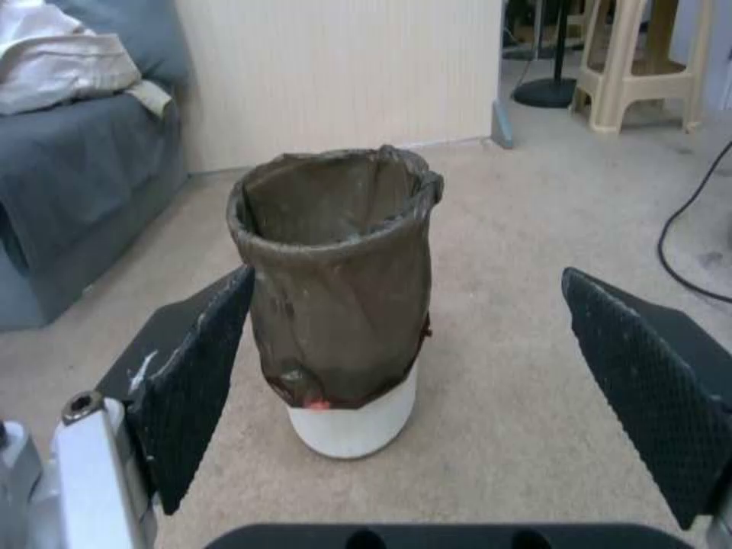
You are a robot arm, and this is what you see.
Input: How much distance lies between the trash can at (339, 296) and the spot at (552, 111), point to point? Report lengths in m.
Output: ~1.651 m
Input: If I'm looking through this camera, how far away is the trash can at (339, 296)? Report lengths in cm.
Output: ~37.7 cm
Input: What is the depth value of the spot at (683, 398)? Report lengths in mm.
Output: ~76 mm
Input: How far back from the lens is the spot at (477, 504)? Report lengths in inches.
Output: ~17.1 in
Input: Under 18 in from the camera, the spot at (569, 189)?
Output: no
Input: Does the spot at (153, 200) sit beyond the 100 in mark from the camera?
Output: no
